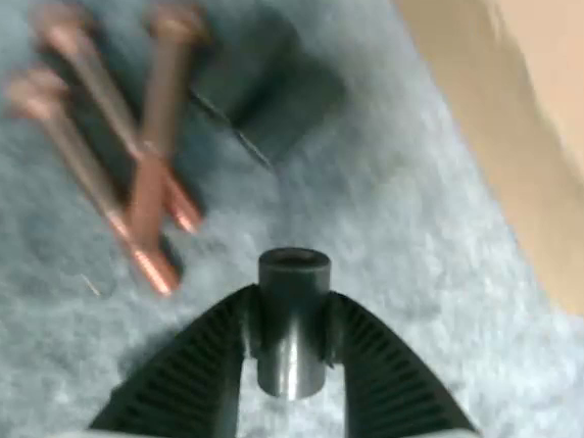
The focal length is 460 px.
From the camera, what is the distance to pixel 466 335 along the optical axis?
0.534ft

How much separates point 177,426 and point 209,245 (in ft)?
0.24

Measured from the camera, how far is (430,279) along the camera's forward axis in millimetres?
160

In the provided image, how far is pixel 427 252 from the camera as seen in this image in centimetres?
15.9

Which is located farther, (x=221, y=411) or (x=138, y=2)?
(x=138, y=2)

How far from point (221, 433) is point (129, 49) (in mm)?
114

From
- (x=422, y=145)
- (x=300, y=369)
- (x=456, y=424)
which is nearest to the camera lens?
(x=456, y=424)

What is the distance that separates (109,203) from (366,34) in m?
0.10

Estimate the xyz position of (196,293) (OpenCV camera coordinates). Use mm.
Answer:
(-31, 24, 150)

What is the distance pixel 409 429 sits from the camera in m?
0.08

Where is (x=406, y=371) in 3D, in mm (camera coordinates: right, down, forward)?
(24, 31, 94)

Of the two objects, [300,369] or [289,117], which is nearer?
[300,369]

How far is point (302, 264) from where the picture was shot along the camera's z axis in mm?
112

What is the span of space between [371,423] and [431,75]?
0.386ft

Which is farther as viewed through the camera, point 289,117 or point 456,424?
point 289,117

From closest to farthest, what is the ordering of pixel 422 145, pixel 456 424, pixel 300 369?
pixel 456 424 < pixel 300 369 < pixel 422 145

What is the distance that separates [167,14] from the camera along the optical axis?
13.7cm

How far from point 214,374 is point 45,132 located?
0.09 metres

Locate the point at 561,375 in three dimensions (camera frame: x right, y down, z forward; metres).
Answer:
(0.101, 0.059, 0.168)

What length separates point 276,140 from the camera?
136 mm

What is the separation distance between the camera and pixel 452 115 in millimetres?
157

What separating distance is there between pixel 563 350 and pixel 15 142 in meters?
0.20

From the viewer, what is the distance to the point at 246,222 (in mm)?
151
